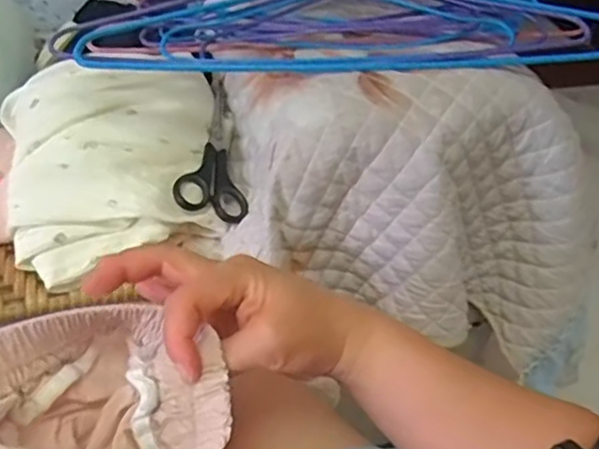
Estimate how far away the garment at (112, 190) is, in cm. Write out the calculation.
Endpoints: (68, 61), (68, 290)
Real size ≈ 20.5 cm
Size in pixels = 290 - 61 = 229 px
Focal length ≈ 660 px
Distance = focal length · real size / size in pixels = 660 · 20.5 / 229 = 59.1 cm
